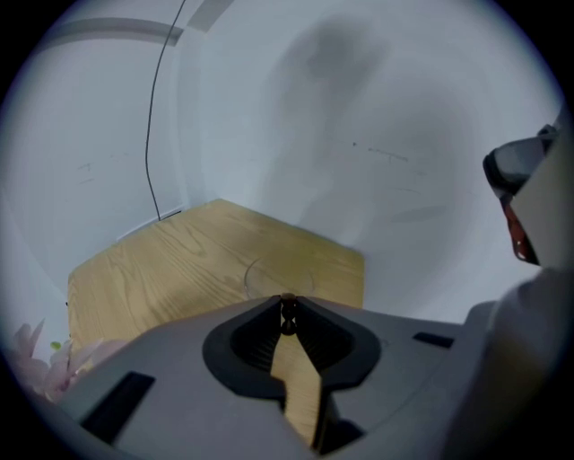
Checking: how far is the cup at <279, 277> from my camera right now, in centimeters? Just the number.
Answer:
28.1
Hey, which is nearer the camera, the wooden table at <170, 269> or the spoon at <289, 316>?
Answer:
spoon
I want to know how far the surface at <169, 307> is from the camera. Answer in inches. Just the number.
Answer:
6.8
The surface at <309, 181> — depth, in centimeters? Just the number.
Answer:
36.8
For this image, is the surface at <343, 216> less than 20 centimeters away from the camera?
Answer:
nope
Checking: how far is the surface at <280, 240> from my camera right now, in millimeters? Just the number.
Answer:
386
